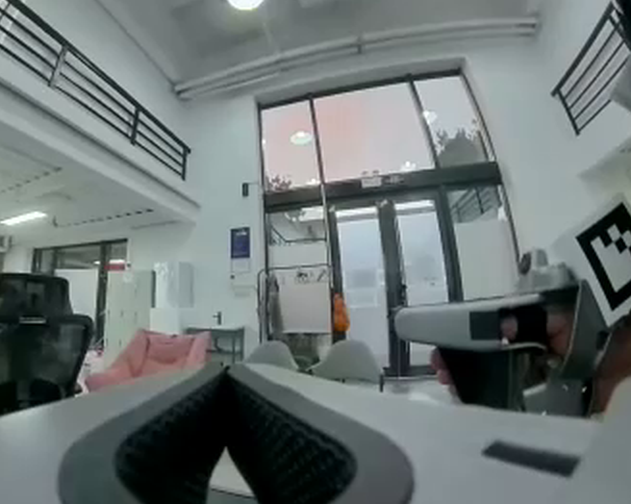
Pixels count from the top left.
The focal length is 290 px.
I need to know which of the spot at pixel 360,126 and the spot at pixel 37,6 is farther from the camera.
The spot at pixel 360,126

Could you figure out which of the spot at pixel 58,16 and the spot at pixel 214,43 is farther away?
The spot at pixel 214,43

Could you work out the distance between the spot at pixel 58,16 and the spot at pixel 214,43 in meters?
About 3.05 m

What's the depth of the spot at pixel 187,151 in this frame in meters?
About 4.36 m

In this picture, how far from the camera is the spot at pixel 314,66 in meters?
About 4.46 m

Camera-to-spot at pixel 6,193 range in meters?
About 2.49 m

